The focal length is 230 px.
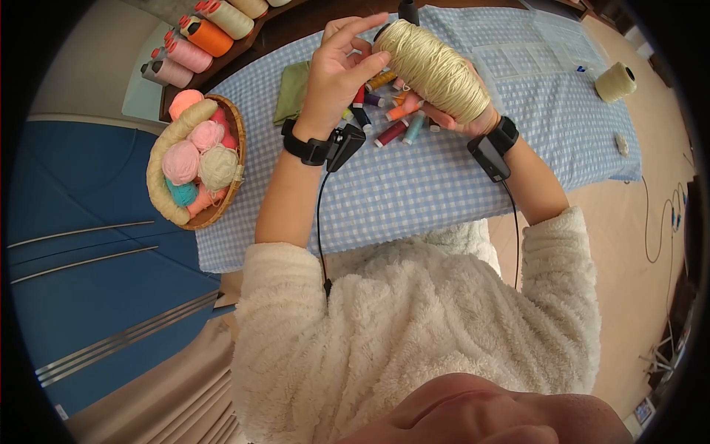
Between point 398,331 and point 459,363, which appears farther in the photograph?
point 398,331

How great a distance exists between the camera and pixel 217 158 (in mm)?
311

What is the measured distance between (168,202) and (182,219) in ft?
0.17

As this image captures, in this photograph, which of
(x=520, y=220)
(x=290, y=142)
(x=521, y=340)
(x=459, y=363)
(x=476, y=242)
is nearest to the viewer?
(x=459, y=363)

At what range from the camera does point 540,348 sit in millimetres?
147

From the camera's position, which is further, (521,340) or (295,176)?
(295,176)

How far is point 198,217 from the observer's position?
417 millimetres

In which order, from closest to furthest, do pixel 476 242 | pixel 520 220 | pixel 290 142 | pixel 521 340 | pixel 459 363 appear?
pixel 459 363 → pixel 521 340 → pixel 290 142 → pixel 520 220 → pixel 476 242

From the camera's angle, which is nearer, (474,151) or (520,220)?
(474,151)

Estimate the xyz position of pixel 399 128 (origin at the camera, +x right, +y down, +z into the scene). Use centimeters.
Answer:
(6.9, -16.4, 32.5)

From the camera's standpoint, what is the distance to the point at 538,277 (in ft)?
0.75

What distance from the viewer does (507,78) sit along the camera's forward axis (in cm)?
27.0

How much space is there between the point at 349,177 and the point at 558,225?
336 millimetres

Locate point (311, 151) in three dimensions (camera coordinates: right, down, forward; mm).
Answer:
(-50, -94, 245)

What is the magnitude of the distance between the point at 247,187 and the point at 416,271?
0.36 meters

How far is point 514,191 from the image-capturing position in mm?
276

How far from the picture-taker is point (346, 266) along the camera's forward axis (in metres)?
0.59

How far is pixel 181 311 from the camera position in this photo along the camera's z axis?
824 mm

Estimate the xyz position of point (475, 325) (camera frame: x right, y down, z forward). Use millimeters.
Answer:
(133, 102, 212)

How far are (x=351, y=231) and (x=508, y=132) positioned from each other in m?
0.29

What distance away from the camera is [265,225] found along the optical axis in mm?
308

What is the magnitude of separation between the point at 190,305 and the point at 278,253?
970 mm

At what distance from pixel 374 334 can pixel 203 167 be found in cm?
35.6
